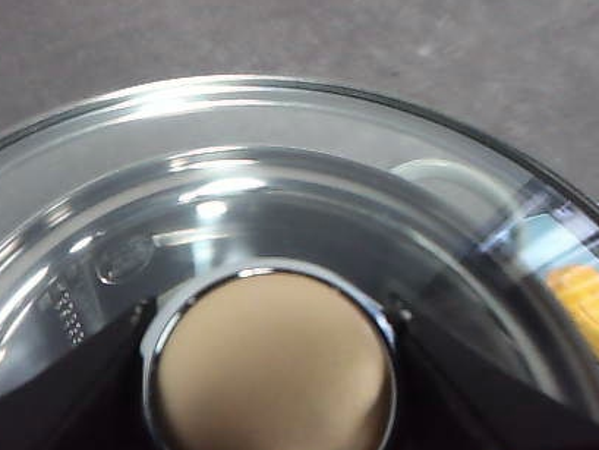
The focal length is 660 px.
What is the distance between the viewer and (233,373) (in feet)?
0.327

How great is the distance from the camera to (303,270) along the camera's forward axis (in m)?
0.109

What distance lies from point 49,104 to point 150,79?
2.97 inches

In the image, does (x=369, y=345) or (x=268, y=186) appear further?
(x=268, y=186)

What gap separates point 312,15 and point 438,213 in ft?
1.344

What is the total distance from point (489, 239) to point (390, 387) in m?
0.086

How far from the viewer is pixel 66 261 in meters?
0.173

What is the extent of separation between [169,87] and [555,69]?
427 mm

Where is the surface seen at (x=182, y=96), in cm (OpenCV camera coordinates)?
(-3.4, -3.8, 19.1)

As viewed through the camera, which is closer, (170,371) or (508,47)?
(170,371)

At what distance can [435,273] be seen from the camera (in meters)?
0.177

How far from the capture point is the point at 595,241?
0.176m

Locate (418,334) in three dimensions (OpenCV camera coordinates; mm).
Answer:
(19, 18, 112)

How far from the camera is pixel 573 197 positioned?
7.11 inches

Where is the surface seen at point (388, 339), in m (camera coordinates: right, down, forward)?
(0.014, 0.019, 0.110)

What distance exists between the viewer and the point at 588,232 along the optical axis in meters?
0.177

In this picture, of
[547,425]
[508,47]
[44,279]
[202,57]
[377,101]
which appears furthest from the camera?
[508,47]

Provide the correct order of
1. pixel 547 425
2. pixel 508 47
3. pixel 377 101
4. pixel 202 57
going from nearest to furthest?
pixel 547 425 < pixel 377 101 < pixel 202 57 < pixel 508 47

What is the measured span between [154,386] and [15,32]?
0.492m

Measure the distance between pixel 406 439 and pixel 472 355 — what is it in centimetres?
1.9

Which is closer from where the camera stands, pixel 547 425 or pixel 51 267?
pixel 547 425

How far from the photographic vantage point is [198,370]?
0.328 ft

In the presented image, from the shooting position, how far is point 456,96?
0.509 metres
